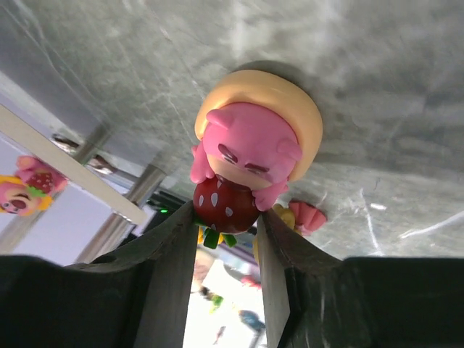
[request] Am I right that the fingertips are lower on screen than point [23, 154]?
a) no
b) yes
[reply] b
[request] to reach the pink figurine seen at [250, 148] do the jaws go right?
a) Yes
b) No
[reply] a
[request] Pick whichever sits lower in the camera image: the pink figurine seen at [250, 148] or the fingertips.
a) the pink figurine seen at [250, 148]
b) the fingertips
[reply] b
